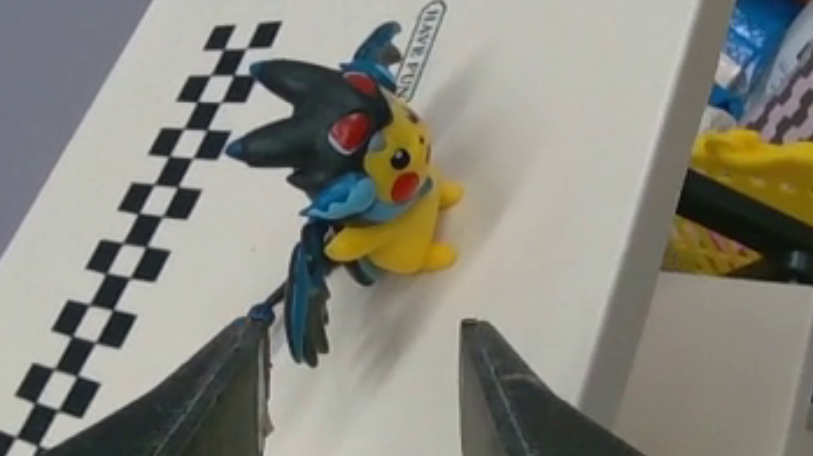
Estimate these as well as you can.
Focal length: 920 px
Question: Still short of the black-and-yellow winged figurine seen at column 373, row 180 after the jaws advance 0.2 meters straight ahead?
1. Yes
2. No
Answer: 2

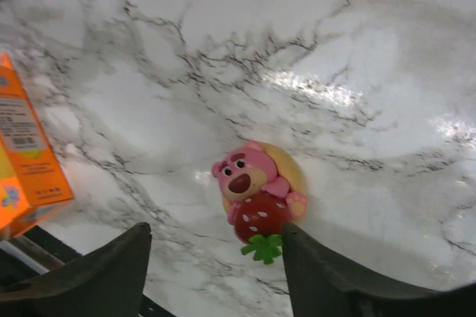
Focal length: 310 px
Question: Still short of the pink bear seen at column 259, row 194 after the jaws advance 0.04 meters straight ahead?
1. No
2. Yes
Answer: 1

